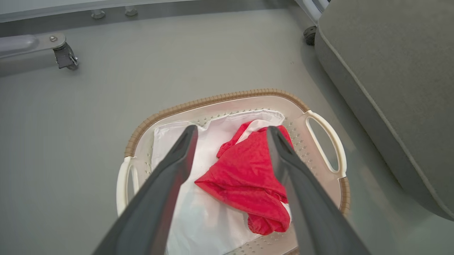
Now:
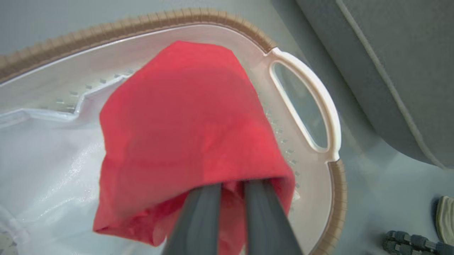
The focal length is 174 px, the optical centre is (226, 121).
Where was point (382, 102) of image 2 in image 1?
[399, 158]
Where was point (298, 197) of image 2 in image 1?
hidden
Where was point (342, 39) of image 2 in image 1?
[364, 108]
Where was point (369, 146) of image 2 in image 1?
[399, 201]
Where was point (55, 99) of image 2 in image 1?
[199, 119]
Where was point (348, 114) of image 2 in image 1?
[377, 168]
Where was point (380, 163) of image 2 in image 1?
[411, 220]
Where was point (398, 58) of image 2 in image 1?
[405, 124]
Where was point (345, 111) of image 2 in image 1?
[374, 166]
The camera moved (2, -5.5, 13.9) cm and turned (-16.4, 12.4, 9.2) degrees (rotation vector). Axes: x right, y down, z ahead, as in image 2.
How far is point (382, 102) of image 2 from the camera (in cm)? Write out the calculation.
In image 1: (399, 158)
Lens distortion: too large to triangulate
Depth ≈ 28.8 cm
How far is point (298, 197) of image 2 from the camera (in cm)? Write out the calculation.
In image 1: hidden, so can't triangulate
Depth ≈ 19.2 cm
